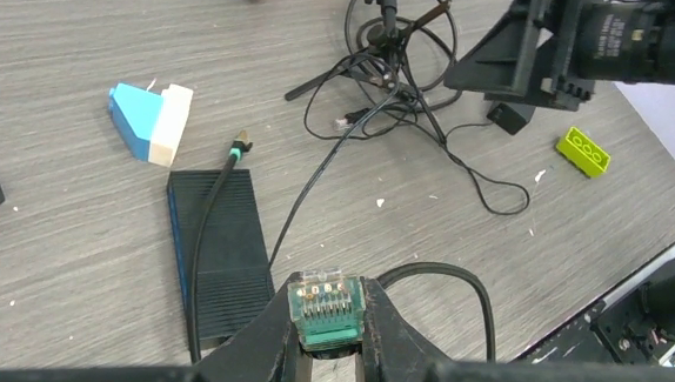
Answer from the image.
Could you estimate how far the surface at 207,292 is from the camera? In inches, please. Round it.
14 inches
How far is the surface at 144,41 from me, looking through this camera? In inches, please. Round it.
19 inches
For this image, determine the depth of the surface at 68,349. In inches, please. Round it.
13 inches
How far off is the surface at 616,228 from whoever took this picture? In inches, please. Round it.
24 inches
